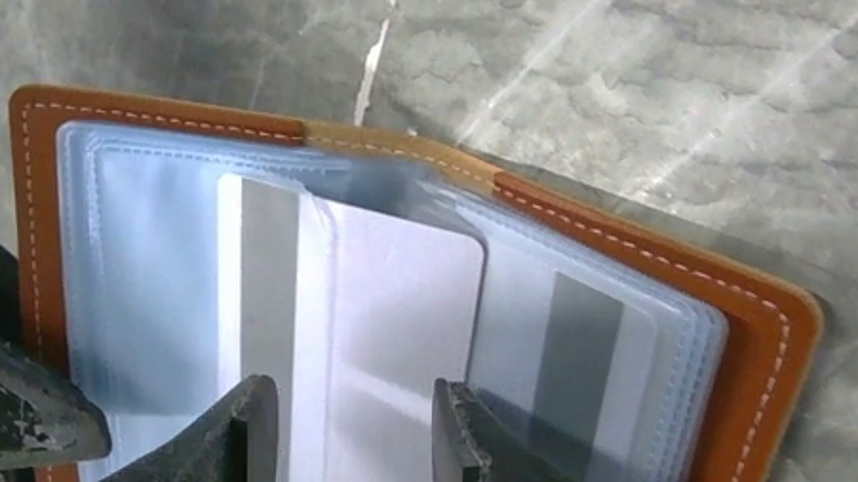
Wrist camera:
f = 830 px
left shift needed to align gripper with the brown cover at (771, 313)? No
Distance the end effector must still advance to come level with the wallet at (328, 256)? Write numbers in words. Three centimetres
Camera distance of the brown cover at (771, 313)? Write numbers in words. Eleven centimetres
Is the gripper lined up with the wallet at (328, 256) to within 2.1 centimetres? Yes
